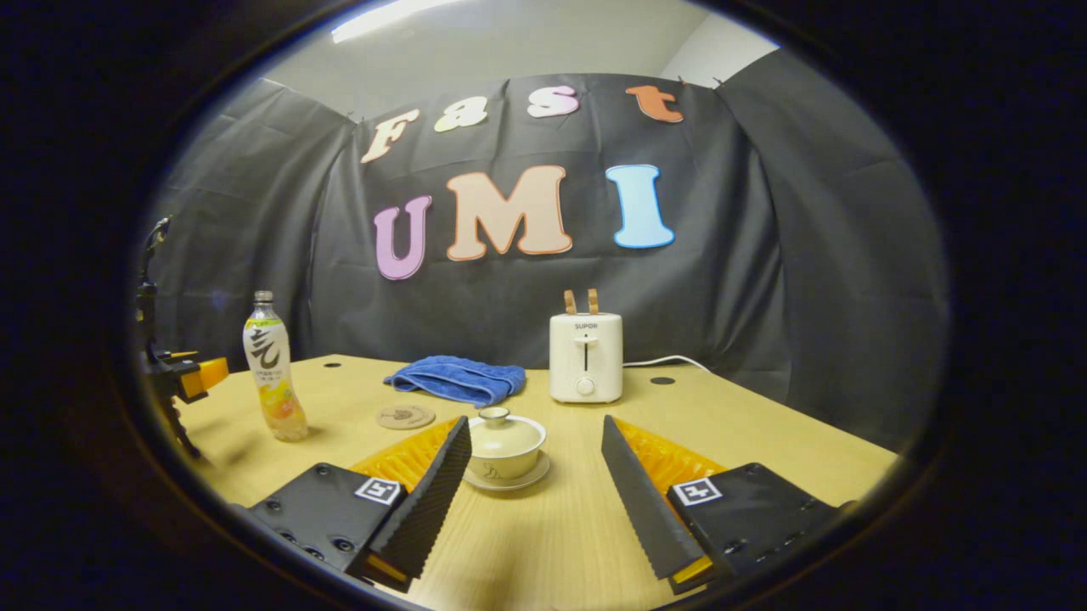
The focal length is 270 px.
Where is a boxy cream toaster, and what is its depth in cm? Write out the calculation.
Location: (587, 333)
Endpoints: (549, 346), (622, 346)
Span in pixels = 622 − 549 = 73 px
True span ≈ 12.3 cm
Distance from the camera = focal length × true span ÷ span in pixels = 270 × 12.3 ÷ 73 = 45.5 cm
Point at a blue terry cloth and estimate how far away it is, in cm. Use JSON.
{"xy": [473, 383], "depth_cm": 46.4}
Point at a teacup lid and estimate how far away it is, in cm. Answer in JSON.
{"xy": [507, 435], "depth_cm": 20.7}
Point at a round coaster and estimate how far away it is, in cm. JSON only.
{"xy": [402, 417], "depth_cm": 34.4}
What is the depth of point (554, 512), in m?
0.162
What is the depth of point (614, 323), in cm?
43.5
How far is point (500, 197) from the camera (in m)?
0.744
